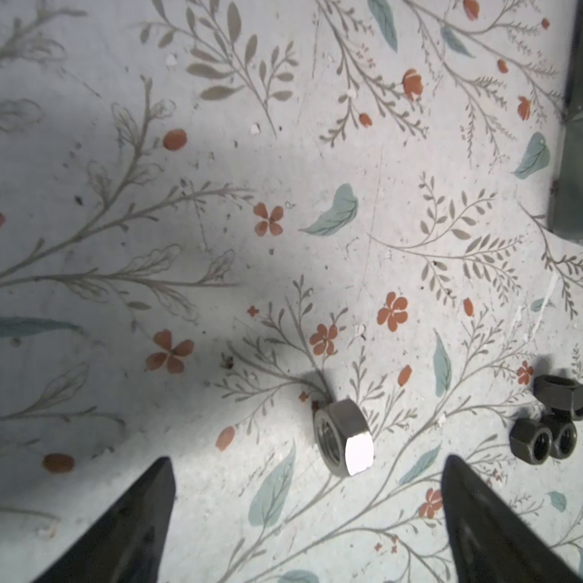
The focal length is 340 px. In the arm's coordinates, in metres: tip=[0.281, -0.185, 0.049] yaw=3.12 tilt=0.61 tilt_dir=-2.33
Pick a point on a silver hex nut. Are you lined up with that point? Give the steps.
Silver hex nut: pixel (343, 437)
Going straight down, the gripper lands at: (263, 425)
Gap right in the picture ≈ 0.022 m
Gap up in the picture ≈ 0.000 m
Picture right, in the arm's axes = (cos(yaw), sin(yaw)) = (cos(3.12), sin(3.12)) = (-1.000, 0.022)
Picture up, in the arm's axes = (-sin(yaw), cos(yaw)) = (-0.022, -1.000)
Move = gap right · picture right + gap up · picture up = 0.022 · (-1.000, 0.022) + 0.000 · (-0.022, -1.000) = (-0.022, 0.000) m
Goal = tip + move = (0.281, -0.185) + (-0.022, 0.000) = (0.259, -0.185) m
Distance to move = √((-0.022)² + 0.000²) = 0.022 m
Lined up (within 0.02 m)? 0.022 ≥ 0.02, so no
